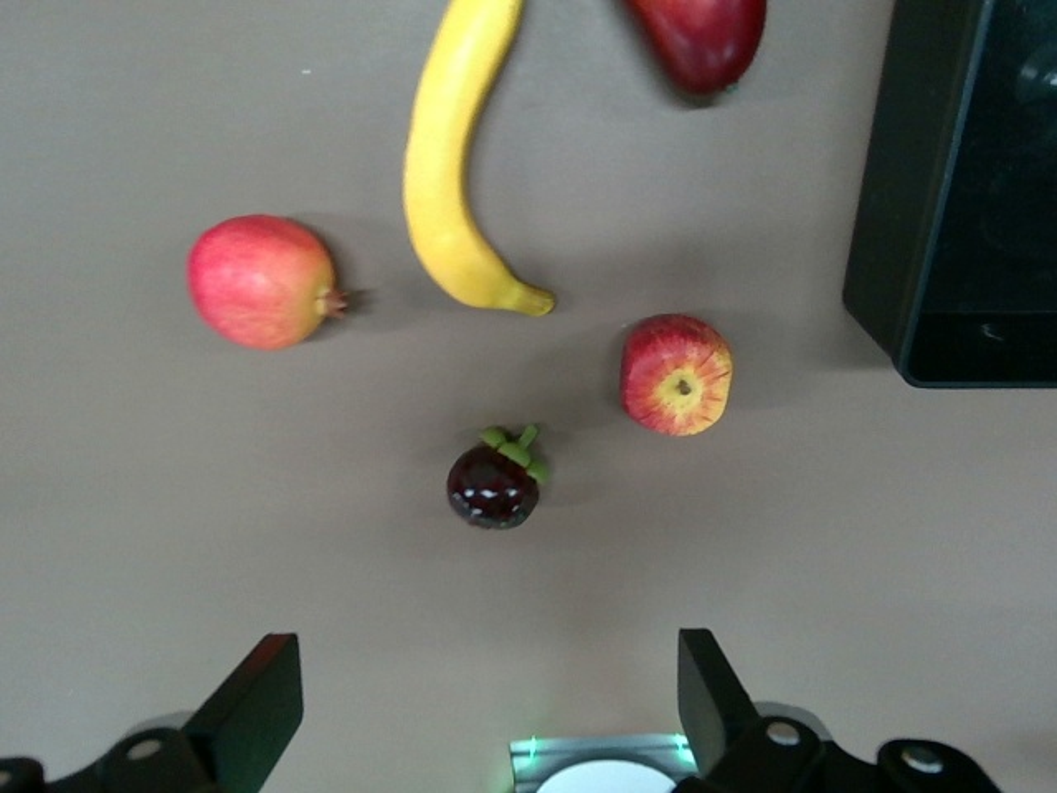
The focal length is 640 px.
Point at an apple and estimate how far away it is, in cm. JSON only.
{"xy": [677, 367], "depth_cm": 35.9}
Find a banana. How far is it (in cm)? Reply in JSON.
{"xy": [474, 33], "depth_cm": 31.7}
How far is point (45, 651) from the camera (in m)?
0.556
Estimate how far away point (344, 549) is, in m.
0.496
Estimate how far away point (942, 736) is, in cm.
55.3
